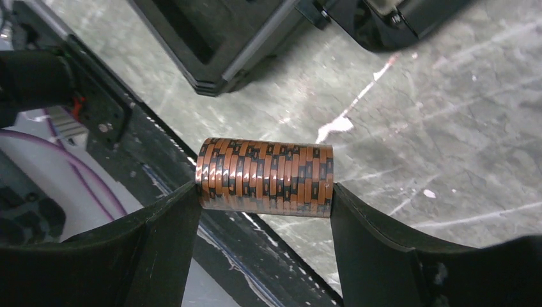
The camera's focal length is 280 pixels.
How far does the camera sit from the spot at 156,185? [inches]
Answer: ~12.9 inches.
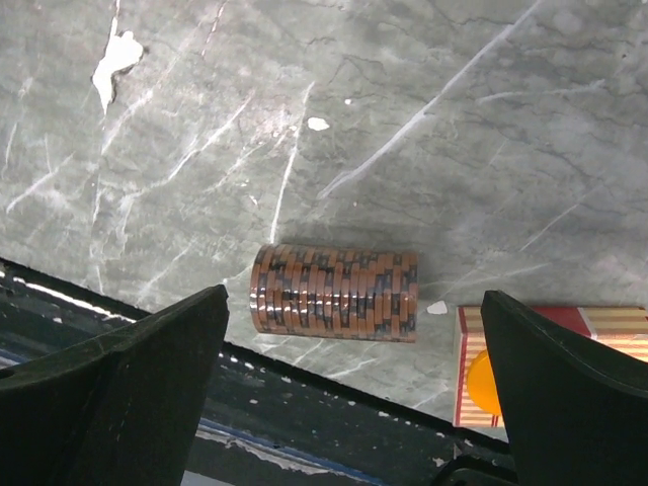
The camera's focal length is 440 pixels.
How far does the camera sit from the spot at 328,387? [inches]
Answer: ~10.1 inches.
